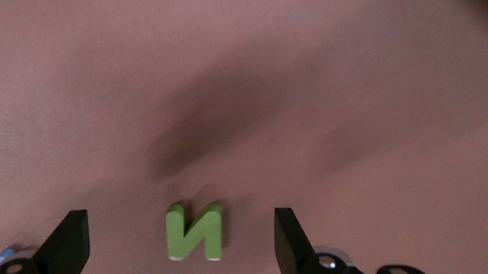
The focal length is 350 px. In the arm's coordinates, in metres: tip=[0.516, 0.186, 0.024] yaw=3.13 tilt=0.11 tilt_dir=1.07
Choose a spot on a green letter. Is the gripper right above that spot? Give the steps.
Green letter: at (205, 228)
Going straight down, the gripper lands at: (186, 189)
Offset right in the image ~ 0.010 m
Offset up in the image ~ -0.021 m
Image right, in the arm's axes = (cos(yaw), sin(yaw)) = (cos(3.13), sin(3.13)) = (-1.000, 0.012)
Image up, in the arm's axes = (-sin(yaw), cos(yaw)) = (-0.012, -1.000)
Move = offset right * image right + offset up * image up = 0.010 * (-1.000, 0.012) + (-0.021) * (-0.012, -1.000) = (-0.010, 0.021) m
Goal = tip + move = (0.516, 0.186) + (-0.010, 0.021) = (0.506, 0.207) m
Length of the move = sqrt((-0.010)**2 + 0.021**2) = 0.023 m
Lined up (within 0.02 m)? 0.023 >= 0.02, so no
